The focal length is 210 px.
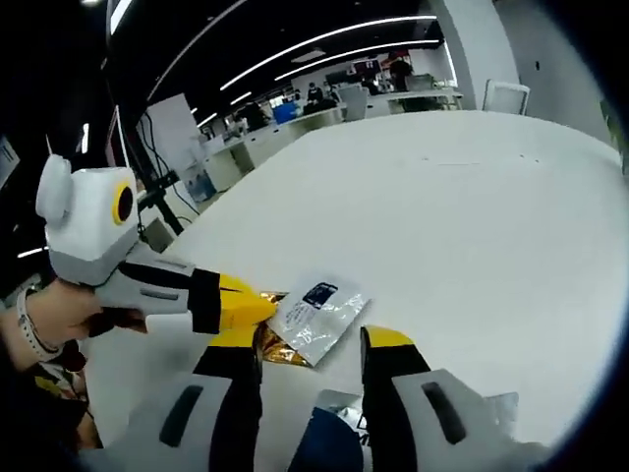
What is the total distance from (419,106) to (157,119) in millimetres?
4701

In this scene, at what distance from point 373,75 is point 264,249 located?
495.0cm

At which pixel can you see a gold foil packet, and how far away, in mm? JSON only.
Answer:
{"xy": [278, 346], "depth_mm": 133}

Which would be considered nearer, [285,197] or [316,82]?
[285,197]

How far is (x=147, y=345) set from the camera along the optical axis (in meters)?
0.17

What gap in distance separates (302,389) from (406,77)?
147.13 inches

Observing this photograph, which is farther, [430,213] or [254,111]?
[254,111]

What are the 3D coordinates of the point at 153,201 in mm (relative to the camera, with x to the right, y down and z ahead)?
(-475, -108, 491)

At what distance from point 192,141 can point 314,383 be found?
13.741 ft

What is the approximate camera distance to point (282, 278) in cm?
18.9

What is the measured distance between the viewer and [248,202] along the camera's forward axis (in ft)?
1.28

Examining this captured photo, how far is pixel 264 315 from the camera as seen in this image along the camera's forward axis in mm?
142

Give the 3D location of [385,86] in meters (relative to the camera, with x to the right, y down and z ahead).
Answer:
(1.611, -3.272, 3.436)

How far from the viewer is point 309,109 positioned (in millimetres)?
2133

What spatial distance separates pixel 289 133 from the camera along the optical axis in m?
2.19

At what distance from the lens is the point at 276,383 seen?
11.0 cm

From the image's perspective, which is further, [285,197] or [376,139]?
[376,139]

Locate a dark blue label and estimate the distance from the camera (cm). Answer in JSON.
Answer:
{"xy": [319, 293], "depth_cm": 15.9}

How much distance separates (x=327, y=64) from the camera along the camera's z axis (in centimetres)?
410.6
